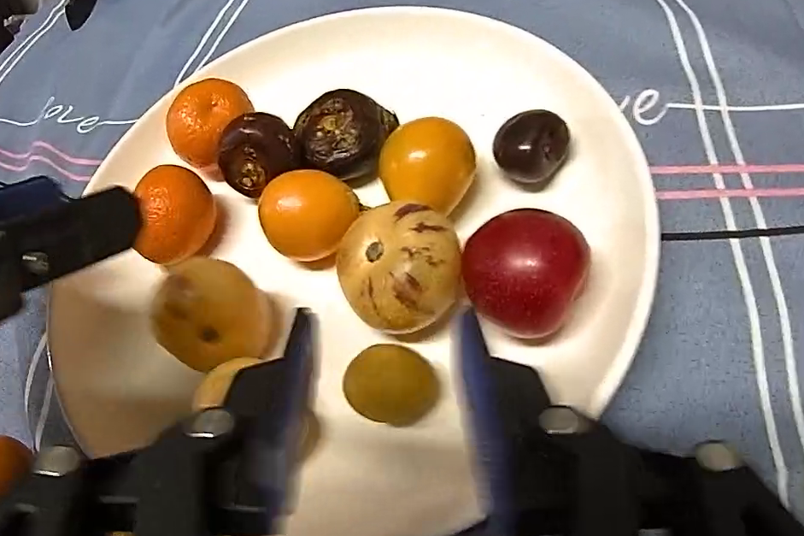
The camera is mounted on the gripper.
1. If this photo were rotated a quarter turn clockwise, which part would the red plum end up in, bottom or top?
Bottom
2. Would pushing the red plum to the left, as seen from the camera, move it toward the small olive-yellow fruit near (390, 385)?
Yes
